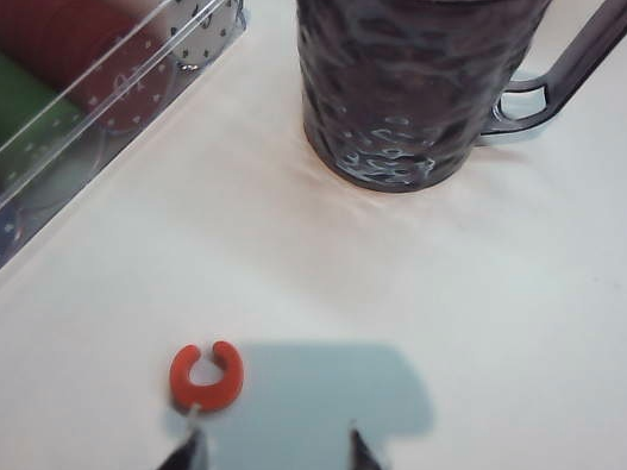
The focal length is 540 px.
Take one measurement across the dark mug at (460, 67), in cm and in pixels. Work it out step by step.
Actual size ≈ 9.8 cm
Edge pixels: (301, 67), (595, 67)
Size in the image = 595 - 301 = 294 px
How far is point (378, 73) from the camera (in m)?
0.15
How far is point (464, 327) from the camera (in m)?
0.19
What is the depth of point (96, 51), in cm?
18.9
